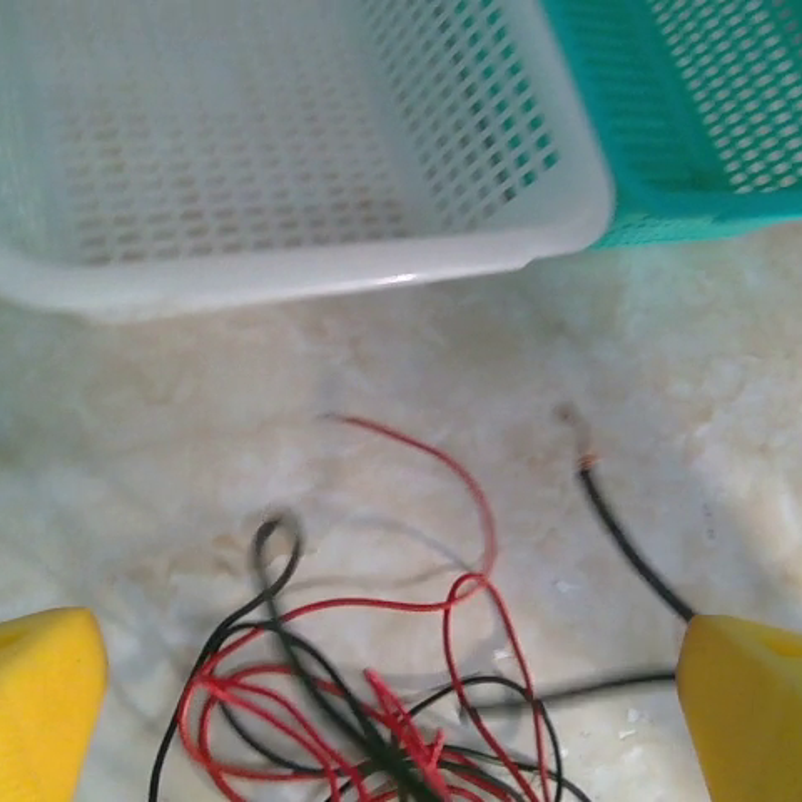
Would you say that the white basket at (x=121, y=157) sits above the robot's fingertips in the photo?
Yes.

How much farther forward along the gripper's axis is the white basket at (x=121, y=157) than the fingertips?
0.268 m.

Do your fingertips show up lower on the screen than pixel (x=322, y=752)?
No.

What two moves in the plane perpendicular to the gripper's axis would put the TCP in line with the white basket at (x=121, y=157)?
Left: 0.132 m, then up: 0.041 m.

